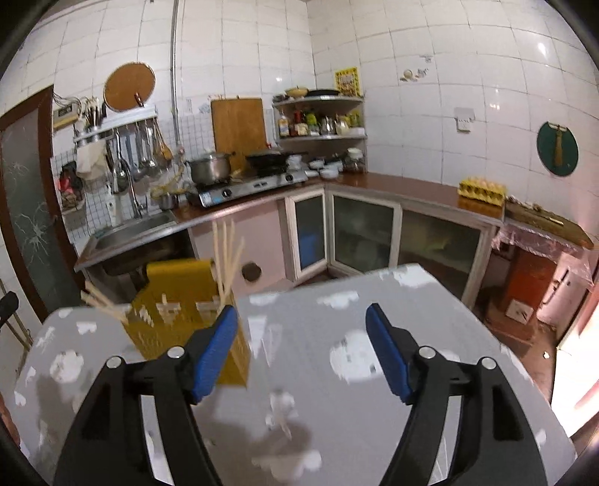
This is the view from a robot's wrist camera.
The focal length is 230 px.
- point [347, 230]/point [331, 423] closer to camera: point [331, 423]
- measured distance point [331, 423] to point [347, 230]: 139.6 cm
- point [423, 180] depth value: 149.6 cm
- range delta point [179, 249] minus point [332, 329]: 72.3 cm
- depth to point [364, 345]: 33.3 cm
